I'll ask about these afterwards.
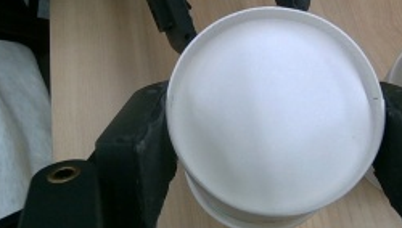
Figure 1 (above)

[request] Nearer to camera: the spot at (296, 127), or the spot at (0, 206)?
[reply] spot at (296, 127)
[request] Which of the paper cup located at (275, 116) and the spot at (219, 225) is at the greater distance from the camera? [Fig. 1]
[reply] spot at (219, 225)
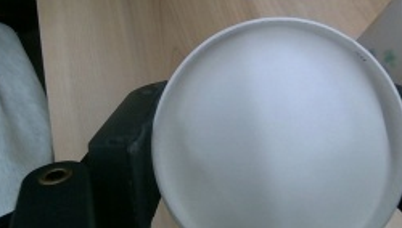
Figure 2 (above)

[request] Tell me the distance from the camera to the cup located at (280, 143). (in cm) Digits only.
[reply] 8
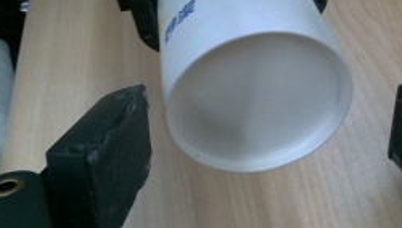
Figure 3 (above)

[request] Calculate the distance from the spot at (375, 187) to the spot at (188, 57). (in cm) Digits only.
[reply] 14
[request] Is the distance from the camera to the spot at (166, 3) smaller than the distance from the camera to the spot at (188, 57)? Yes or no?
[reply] no
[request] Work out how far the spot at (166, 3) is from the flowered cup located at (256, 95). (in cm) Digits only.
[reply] 4
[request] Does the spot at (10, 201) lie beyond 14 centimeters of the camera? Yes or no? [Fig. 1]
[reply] yes
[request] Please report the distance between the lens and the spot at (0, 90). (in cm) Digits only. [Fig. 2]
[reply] 34
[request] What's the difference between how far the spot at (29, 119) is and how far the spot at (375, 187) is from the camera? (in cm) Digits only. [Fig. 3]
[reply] 7
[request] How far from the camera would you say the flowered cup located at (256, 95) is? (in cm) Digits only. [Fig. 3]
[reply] 10
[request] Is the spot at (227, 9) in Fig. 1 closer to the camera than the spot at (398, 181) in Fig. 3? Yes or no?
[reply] no
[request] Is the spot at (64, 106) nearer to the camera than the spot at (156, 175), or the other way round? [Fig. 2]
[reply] spot at (156, 175)
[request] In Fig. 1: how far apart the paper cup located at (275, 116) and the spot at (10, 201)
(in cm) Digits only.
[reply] 24
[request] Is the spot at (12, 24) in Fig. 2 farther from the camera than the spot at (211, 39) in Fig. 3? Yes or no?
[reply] yes
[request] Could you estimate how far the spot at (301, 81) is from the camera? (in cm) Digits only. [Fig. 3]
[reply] 9
